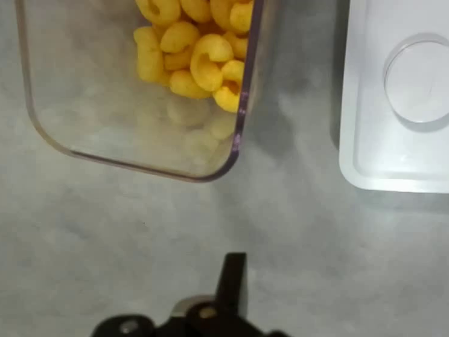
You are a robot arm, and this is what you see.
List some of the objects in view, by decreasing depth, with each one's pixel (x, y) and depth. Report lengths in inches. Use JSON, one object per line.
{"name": "yellow puffed snack", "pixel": [182, 112], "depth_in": 13.8}
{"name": "yellow puffed snack", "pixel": [182, 83], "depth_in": 12.2}
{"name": "yellow puffed snack", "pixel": [181, 60], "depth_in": 12.1}
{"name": "yellow puffed snack", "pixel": [149, 67], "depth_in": 12.1}
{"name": "yellow puffed snack", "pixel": [227, 96], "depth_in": 11.9}
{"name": "yellow puffed snack", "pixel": [180, 35], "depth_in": 11.7}
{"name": "yellow puffed snack", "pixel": [210, 50], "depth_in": 11.5}
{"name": "yellow puffed snack", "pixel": [239, 45], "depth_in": 11.5}

